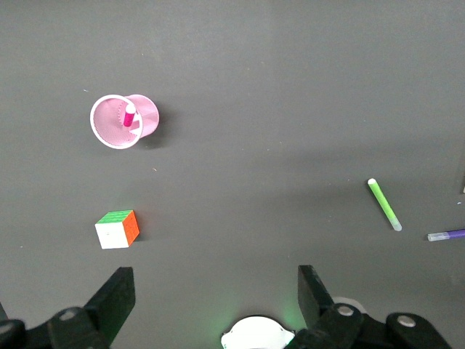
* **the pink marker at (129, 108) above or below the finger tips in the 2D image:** Above.
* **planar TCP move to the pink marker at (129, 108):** Left 16 cm / up 15 cm.
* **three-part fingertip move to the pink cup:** Left 22 cm / up 15 cm / forward 36 cm.
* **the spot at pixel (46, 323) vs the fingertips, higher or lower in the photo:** Lower.
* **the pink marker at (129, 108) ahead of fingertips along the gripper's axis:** 30 cm.
